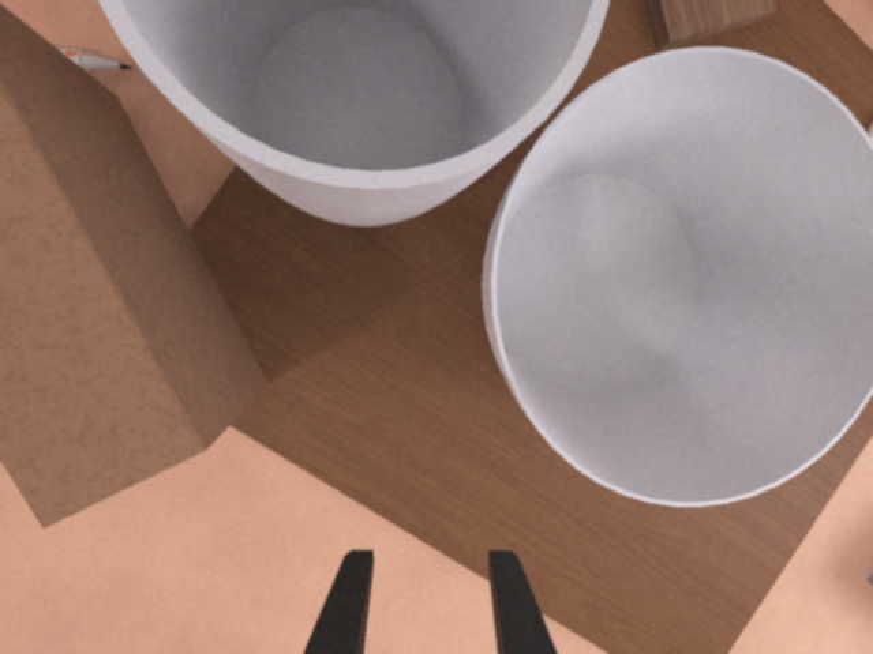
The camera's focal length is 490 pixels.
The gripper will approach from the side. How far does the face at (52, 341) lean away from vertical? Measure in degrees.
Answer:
90
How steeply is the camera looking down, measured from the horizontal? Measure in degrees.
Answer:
80
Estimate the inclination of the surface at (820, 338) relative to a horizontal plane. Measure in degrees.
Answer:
79
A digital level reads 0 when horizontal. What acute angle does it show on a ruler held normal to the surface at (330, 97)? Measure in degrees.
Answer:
90
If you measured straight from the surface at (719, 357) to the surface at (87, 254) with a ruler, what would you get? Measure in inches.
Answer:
9.4
